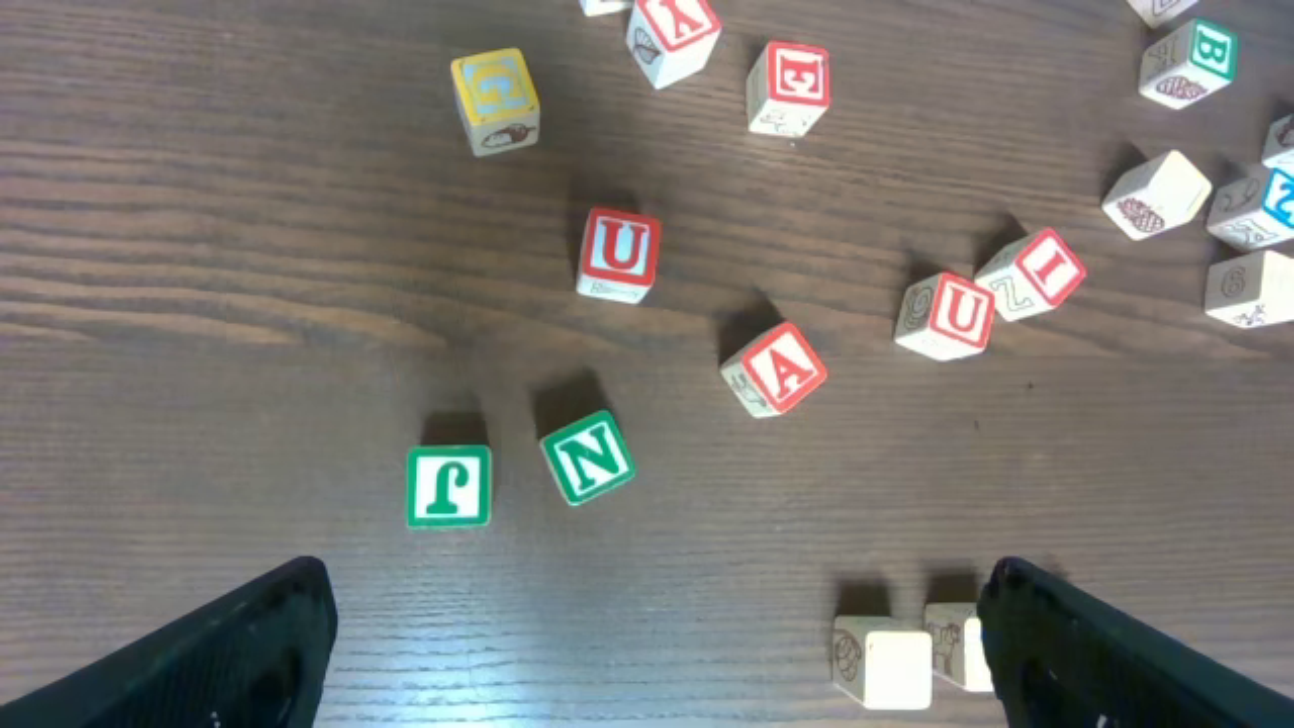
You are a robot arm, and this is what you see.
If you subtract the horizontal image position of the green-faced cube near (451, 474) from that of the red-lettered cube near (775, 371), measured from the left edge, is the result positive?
yes
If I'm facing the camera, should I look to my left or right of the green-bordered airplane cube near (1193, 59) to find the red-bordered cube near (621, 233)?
right
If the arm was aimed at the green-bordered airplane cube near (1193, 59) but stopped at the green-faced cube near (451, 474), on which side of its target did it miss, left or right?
left
